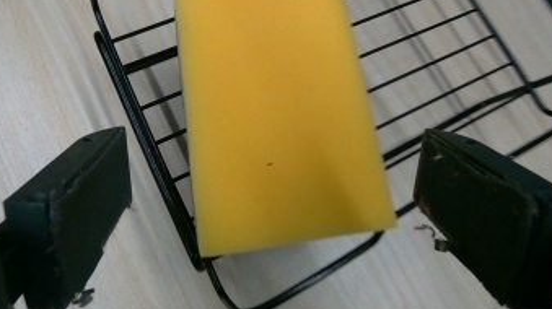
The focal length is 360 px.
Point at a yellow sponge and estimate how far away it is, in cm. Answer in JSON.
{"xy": [289, 178], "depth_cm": 11.7}
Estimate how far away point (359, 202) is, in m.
0.118
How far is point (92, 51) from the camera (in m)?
0.193
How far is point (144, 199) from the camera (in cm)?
17.5
